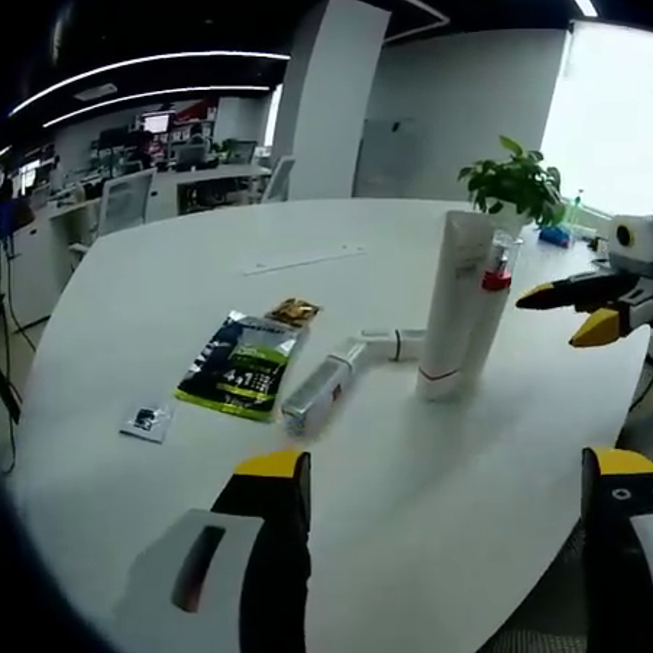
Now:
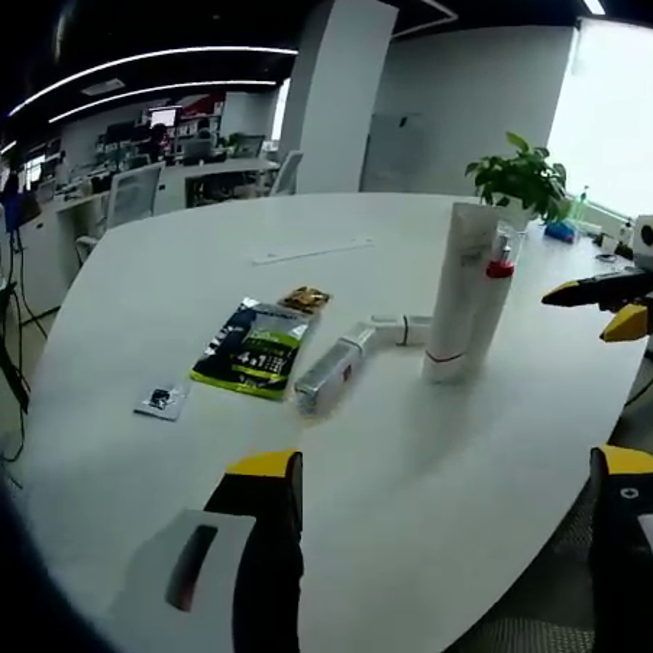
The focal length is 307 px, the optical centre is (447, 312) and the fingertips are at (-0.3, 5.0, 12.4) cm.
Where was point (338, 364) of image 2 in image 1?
[327, 383]
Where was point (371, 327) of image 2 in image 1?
[361, 342]
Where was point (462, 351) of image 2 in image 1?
[457, 367]
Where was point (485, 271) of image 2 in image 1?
[481, 283]
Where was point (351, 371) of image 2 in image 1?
[340, 390]
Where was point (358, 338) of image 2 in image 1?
[347, 354]
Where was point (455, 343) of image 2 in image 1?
[449, 359]
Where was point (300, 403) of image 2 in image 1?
[288, 425]
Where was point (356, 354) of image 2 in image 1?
[346, 371]
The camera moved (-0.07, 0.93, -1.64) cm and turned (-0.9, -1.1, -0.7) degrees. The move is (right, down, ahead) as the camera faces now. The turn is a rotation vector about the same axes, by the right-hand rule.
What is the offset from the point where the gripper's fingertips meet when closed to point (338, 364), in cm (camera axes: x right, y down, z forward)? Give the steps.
Match in image 1: (327, 383)
Lens distortion: too large to triangulate
Depth by eye: about 27.7 cm
Right of the camera: about -10.4 cm
Down from the camera: about 5.0 cm
Offset = (right, down, depth) - fingertips = (-10.4, 5.0, 27.7) - (-0.3, 5.0, 12.4) = (-10.1, 0.0, 15.3) cm
Between the fingers? no
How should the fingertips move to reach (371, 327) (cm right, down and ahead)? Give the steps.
Match in image 1: (361, 342)
Lens distortion: small
Corrected for the turn = (361, 342) rotated by (0.9, 1.1, 0.7) degrees = (367, 336)
Disparity in y = 336 - 327 = 9 px, too small to triangulate
Depth by eye: about 34.5 cm
Right of the camera: about -8.7 cm
Down from the camera: about 1.8 cm
Offset = (right, down, depth) - fingertips = (-8.7, 1.8, 34.5) - (-0.3, 5.0, 12.4) = (-8.4, -3.2, 22.1) cm
Between the fingers? no
